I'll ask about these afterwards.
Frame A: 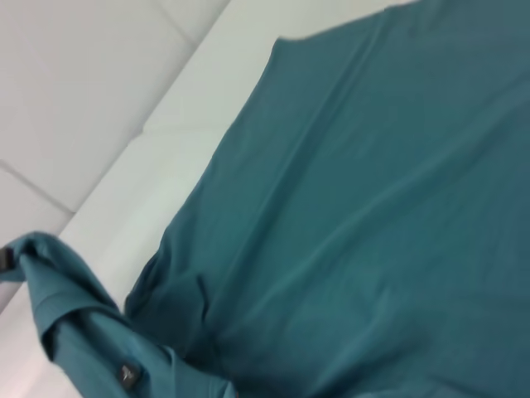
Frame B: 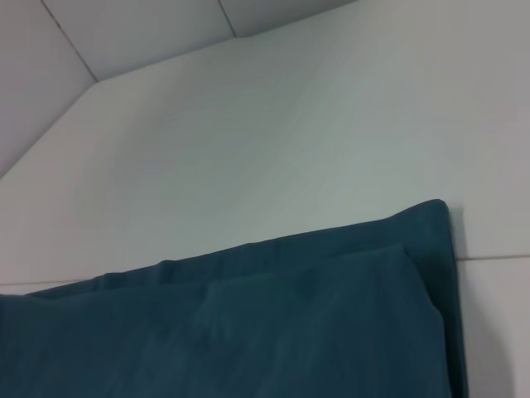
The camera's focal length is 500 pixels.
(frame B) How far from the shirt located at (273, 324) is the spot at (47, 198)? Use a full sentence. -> The 3D distance between the spot at (47, 198) and the shirt located at (273, 324) comes to 0.535 m.
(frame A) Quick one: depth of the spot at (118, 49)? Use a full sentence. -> The distance from the camera to the spot at (118, 49) is 0.871 m.
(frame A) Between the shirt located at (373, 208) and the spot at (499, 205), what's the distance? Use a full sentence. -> The Euclidean distance from the shirt located at (373, 208) to the spot at (499, 205) measures 0.095 m.
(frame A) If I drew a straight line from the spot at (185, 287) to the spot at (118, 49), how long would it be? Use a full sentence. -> The distance of the spot at (185, 287) from the spot at (118, 49) is about 0.540 m.
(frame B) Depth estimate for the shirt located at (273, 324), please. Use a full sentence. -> The shirt located at (273, 324) has a depth from the camera of 0.389 m.
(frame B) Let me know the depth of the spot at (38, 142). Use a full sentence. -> Looking through the camera, the spot at (38, 142) is about 1.018 m away.
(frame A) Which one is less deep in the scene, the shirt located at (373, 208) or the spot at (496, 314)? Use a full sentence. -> Between the shirt located at (373, 208) and the spot at (496, 314), the lens is nearest to the spot at (496, 314).
